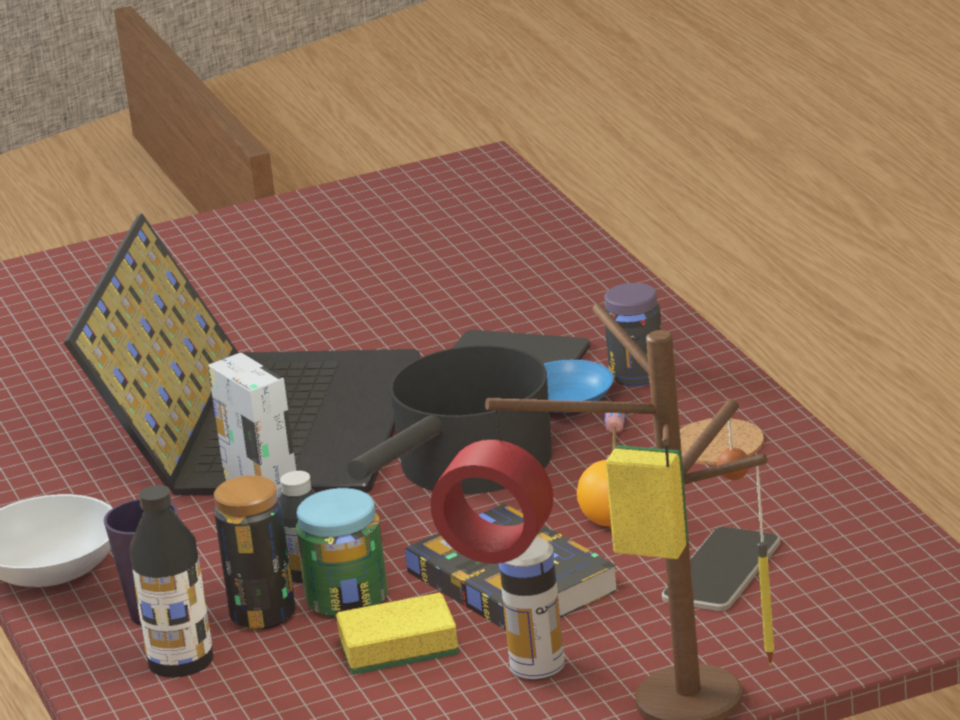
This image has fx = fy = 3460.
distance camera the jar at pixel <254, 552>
Maybe 11.3ft.
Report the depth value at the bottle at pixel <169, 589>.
I'd estimate 11.0ft.
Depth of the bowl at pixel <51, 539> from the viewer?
Around 12.0ft.
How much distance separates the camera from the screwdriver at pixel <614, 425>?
Around 12.4ft.
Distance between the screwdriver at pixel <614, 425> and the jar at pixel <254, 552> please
roughly 1.7ft
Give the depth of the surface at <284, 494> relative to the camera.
11.6ft or so.
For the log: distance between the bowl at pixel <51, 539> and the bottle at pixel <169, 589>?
My estimate is 1.1ft.
